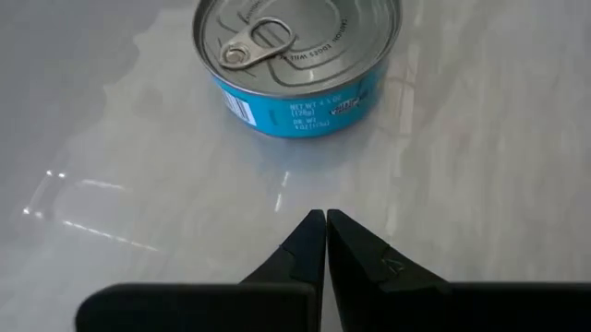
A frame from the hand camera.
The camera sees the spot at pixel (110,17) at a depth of 182 mm.
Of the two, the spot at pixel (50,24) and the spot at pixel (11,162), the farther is the spot at pixel (50,24).
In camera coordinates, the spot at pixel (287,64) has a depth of 108 mm.
